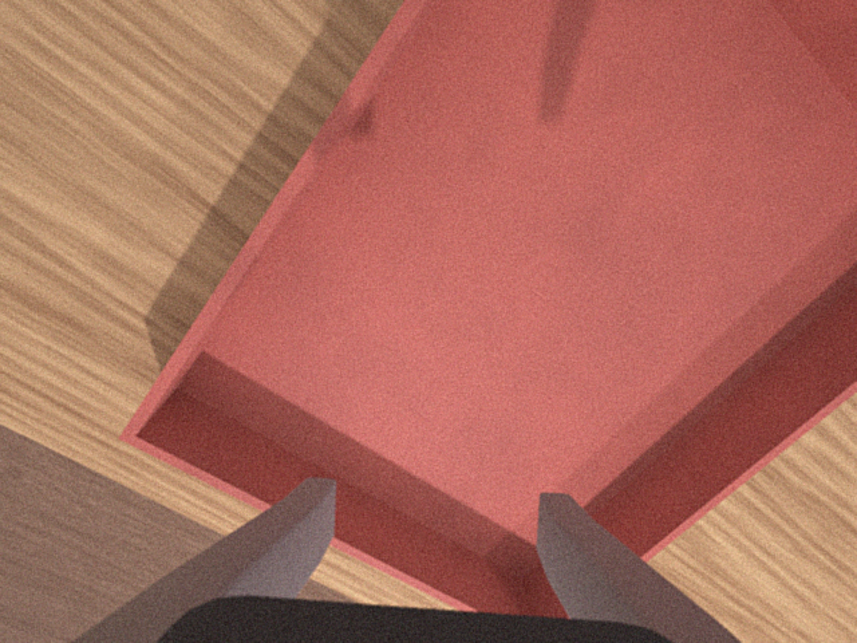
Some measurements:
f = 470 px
If I want the fingers aimed exactly at the tray at (538, 284), how do I shift them without going forward? [meters] -> 0.049 to the right, 0.072 up
Sideways move to line up with point (658, 50), please. [meters] -> 0.091 to the right
How much further along its pointing direction must the tool tip go to reach the level of the tray at (538, 284)? [meters] Just the number. -> 0.098
What lateral correction lines the TCP up with point (800, 539)? [meters] -> 0.241 to the right
how far should the hand go to the side and up or down to be in front of point (821, 40)
[meters] -> 0.154 to the right, 0.169 up
